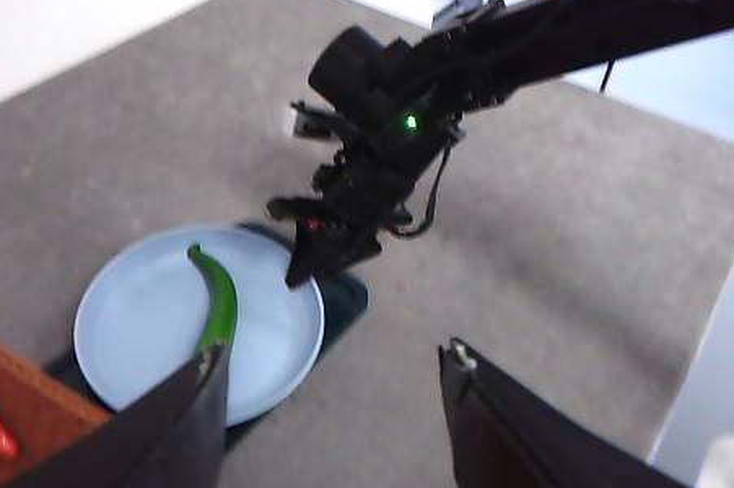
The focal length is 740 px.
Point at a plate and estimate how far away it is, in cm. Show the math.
Pixel: (142, 311)
Endpoints: (80, 304), (320, 338)
Apparent size = sqrt((320 - 80)^2 + (338 - 304)^2) = 242 px
Physical size: about 20.9 cm
Distance = focal length * physical size / apparent size = 740 * 20.9 / 242 = 63.9 cm
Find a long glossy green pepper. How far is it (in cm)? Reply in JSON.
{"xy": [218, 329], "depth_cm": 63.8}
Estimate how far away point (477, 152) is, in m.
0.864
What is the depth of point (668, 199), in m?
0.823
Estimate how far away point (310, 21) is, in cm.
107.5
